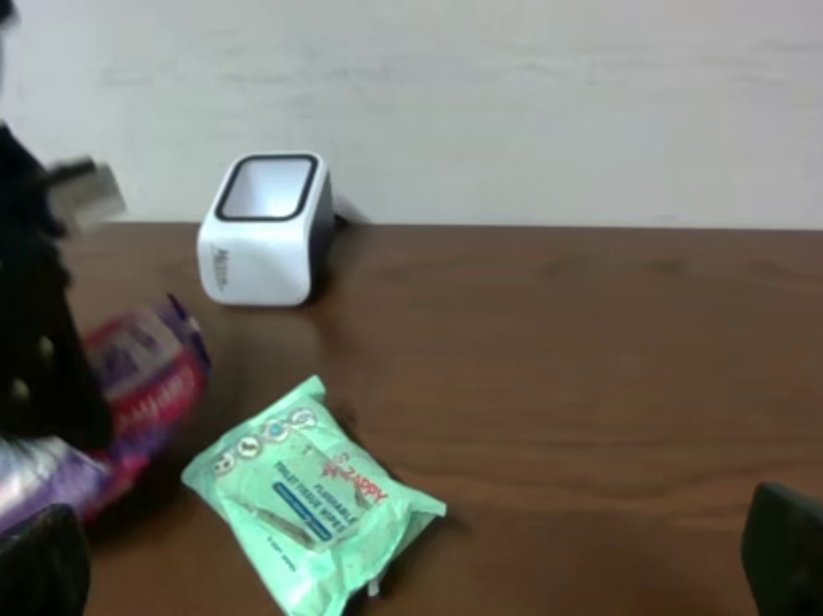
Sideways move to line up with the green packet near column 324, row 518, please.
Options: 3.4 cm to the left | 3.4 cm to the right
3.4 cm to the left
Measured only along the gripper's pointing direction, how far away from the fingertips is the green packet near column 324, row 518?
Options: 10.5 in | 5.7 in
5.7 in
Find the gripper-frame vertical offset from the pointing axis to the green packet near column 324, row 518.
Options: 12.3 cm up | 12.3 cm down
12.3 cm down
